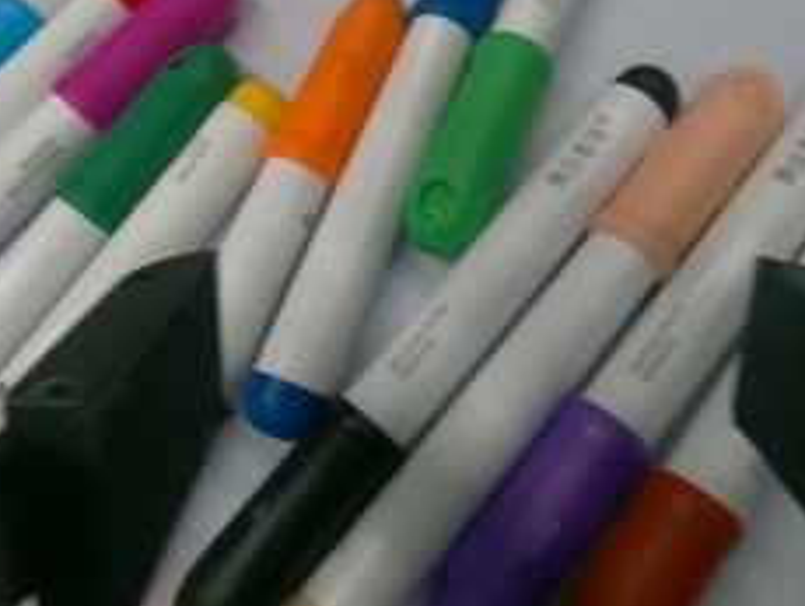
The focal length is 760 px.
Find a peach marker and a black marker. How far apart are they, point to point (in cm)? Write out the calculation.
Peach marker: at (687, 162), depth ≈ 13.8 cm
Black marker: at (278, 541), depth ≈ 12.6 cm
Offset in the image plane ≈ 9.6 cm
Depth offset = 13.8 - 12.6 = 1.2 cm
Total distance = √(offset in the image plane² + depth offset²) = √(9.6² + 1.2²) = 9.7 cm
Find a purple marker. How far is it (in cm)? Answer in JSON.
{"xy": [540, 523], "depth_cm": 12.1}
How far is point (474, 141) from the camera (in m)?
0.146
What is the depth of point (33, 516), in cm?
6.4
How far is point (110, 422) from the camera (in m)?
0.065
